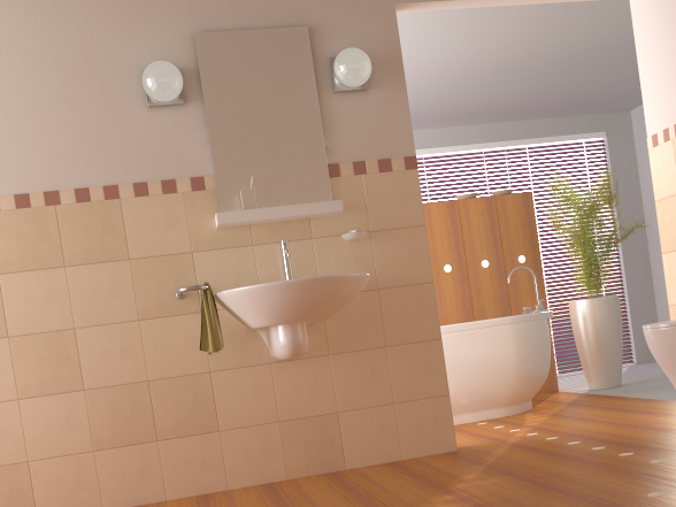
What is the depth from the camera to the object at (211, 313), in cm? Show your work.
Edges: (207, 283), (207, 352)
Actual size parallel to the image plane ≈ 29.7 cm
Size in pixels = 352 - 283 = 69 px
Focal length ≈ 1020 px
Depth = focal length × actual size / size in pixels = 1020 × 29.7 / 69 = 439.0 cm
